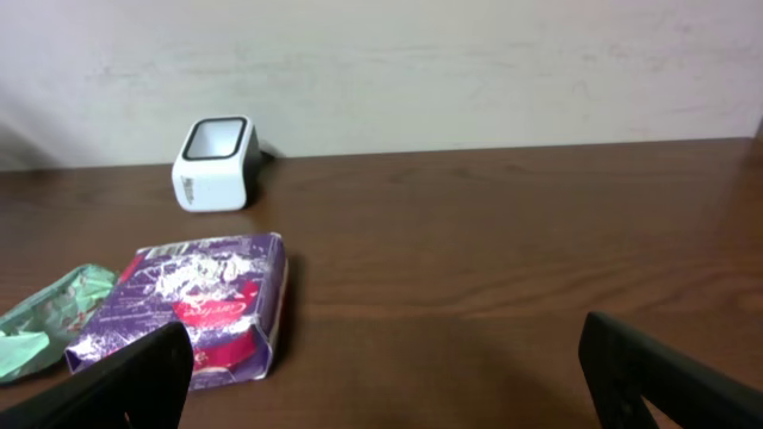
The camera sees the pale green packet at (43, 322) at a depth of 11 inches.
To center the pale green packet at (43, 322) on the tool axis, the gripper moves 10 inches to the left and 5 inches down.
